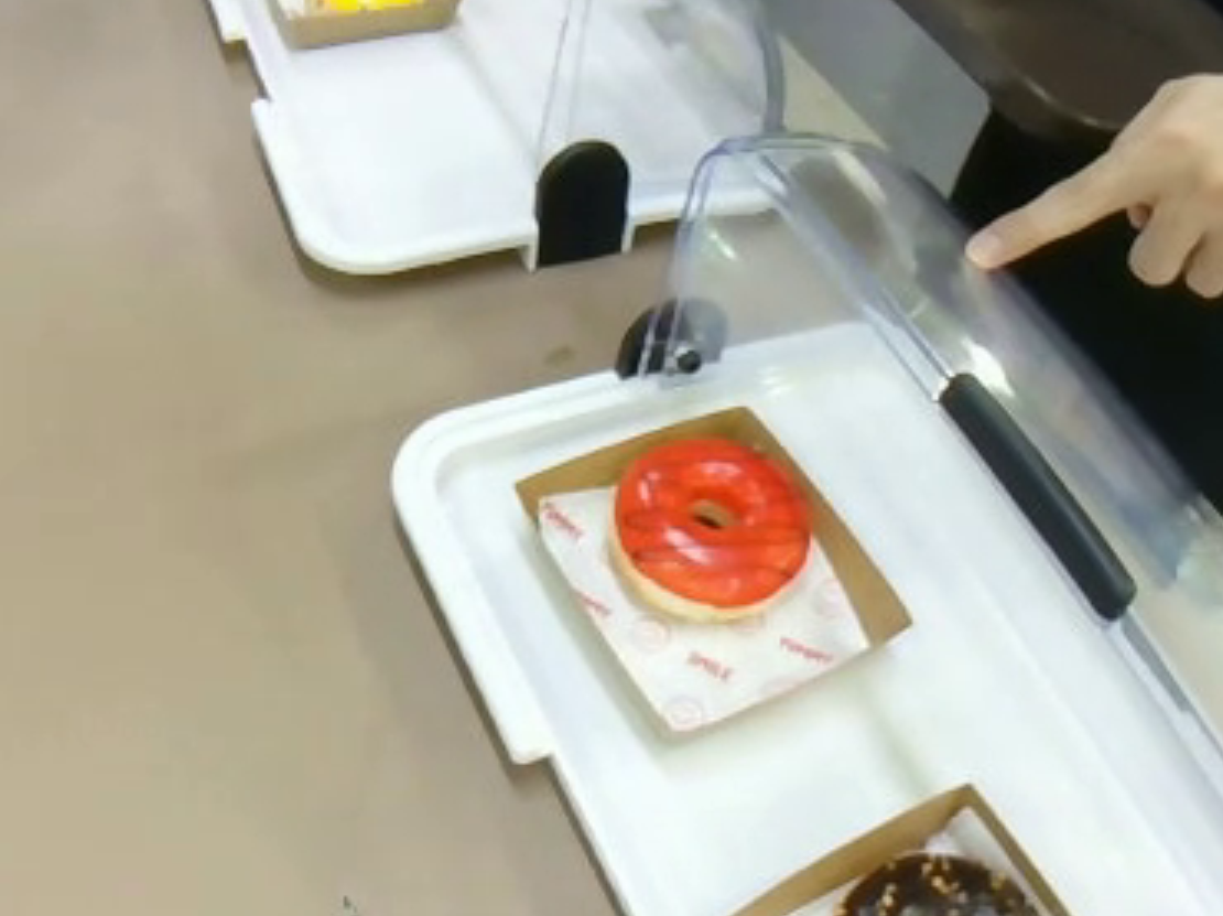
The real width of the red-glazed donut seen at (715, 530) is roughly 0.087 meters.
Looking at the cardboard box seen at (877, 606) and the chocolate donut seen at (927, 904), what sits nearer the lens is the chocolate donut.
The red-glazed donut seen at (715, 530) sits 0.526 meters from the camera.
